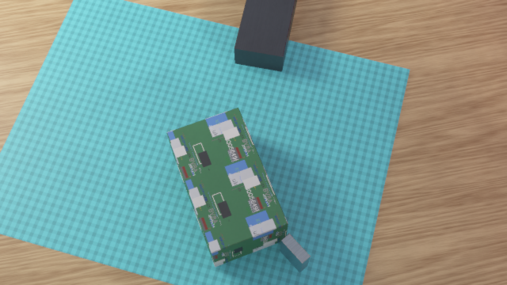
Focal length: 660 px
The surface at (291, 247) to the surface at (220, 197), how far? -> 11.0 cm.
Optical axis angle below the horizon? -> 66°.
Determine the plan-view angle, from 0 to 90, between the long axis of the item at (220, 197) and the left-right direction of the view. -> 69°.
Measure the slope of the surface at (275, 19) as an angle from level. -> 0°.
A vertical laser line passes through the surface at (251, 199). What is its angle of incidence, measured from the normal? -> 0°.
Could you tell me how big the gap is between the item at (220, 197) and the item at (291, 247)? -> 0.6 cm.
